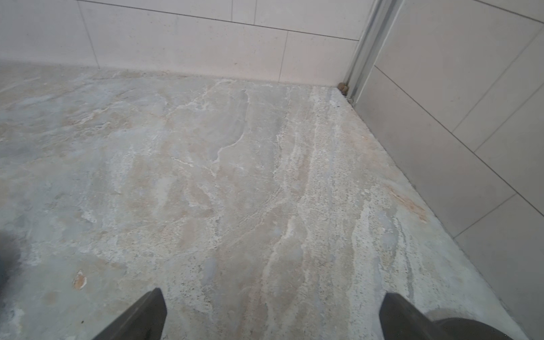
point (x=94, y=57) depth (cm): 35
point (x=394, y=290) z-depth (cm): 19
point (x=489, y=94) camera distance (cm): 24
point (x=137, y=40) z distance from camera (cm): 35
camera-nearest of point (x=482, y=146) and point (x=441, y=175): point (x=482, y=146)
